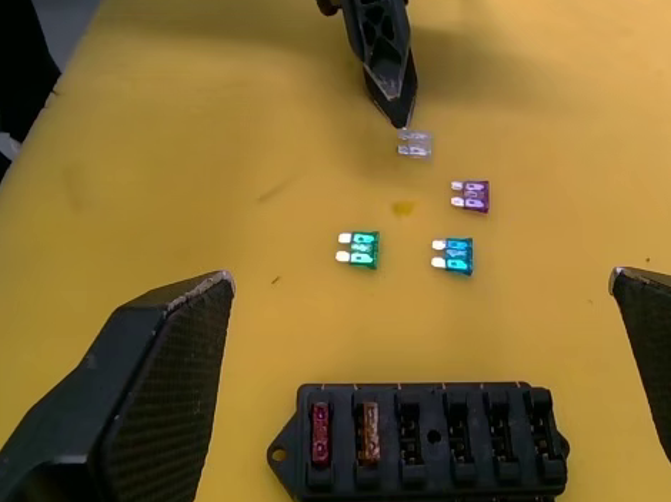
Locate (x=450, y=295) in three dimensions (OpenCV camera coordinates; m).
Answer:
(0.052, 0.021, 0.251)

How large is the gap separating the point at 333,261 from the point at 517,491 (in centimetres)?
12.0

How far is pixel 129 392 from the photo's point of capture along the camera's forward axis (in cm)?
6.4

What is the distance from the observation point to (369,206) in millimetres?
271

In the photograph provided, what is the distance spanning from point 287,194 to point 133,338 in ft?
0.660

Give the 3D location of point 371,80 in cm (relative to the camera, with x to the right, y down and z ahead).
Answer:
(1.9, -8.9, 29.1)

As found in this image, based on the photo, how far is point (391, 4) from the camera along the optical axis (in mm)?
274

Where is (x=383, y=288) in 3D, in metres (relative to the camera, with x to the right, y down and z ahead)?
(0.021, 0.017, 0.249)

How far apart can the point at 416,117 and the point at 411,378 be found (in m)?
0.148

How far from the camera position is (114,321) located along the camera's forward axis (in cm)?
7.5

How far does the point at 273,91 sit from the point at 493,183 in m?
0.127

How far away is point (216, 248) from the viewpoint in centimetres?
25.0

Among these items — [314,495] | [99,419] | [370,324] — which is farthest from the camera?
[370,324]

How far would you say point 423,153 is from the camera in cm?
29.2

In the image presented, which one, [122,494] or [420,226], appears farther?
[420,226]

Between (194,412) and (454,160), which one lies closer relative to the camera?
(194,412)

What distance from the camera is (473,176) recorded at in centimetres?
29.0

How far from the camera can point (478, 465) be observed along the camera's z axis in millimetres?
183

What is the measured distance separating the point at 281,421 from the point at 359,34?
0.614 feet

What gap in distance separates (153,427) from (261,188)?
0.207 m

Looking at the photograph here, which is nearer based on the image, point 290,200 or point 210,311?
point 210,311

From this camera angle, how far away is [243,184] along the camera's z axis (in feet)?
0.884

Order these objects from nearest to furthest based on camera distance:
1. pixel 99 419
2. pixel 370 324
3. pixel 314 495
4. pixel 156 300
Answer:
pixel 99 419
pixel 156 300
pixel 314 495
pixel 370 324
